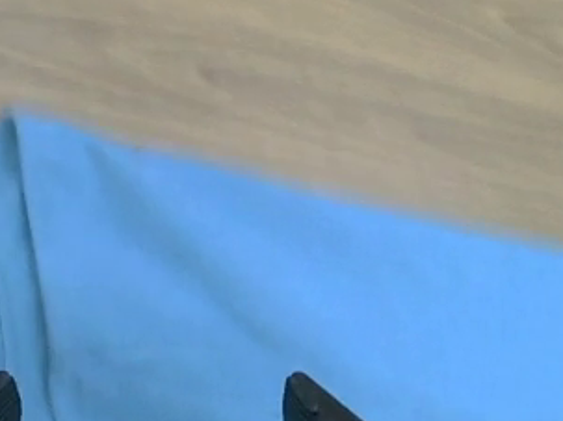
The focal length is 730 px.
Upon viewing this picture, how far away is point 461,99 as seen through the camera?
0.393 m

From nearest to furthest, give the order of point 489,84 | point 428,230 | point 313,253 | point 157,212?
point 157,212
point 313,253
point 428,230
point 489,84

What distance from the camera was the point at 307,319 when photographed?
340mm

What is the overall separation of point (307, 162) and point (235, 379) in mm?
108

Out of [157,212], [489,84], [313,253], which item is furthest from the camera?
[489,84]

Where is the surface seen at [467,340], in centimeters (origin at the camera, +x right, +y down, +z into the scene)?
(9.1, 6.5, 37.1)

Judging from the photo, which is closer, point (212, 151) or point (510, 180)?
point (212, 151)

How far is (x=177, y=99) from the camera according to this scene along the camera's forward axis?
13.07 inches

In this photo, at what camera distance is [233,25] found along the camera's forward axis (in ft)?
1.143

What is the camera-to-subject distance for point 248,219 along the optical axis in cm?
33.1

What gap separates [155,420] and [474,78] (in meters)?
0.237

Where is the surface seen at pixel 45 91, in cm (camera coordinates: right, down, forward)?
(-10.1, -5.1, 30.8)

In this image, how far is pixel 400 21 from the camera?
15.15 inches

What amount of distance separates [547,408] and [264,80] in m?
0.219

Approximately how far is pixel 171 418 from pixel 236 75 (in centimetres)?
15.9

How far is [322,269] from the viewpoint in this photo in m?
0.344

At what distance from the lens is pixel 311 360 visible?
1.110 feet

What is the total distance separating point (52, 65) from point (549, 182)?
10.26 inches

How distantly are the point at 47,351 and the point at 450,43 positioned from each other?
0.828 feet

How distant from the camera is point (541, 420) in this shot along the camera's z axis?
0.382 m

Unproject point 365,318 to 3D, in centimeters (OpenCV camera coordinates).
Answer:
(3.9, 5.2, 35.1)

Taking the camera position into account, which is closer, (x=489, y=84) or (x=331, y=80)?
(x=331, y=80)

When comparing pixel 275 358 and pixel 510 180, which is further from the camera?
pixel 510 180
